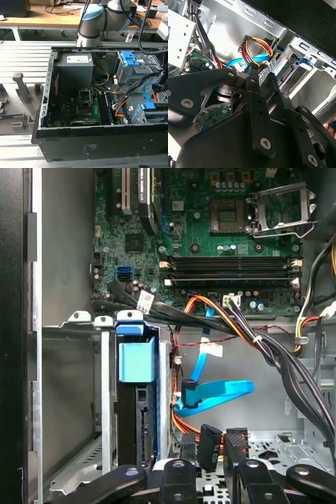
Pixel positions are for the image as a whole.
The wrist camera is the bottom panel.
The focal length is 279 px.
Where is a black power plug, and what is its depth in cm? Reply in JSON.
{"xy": [209, 443], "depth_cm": 16.4}
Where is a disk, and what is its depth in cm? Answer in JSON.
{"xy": [136, 413], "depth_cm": 18.9}
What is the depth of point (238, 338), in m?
0.341
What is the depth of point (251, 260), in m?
0.319
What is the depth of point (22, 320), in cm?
17.0
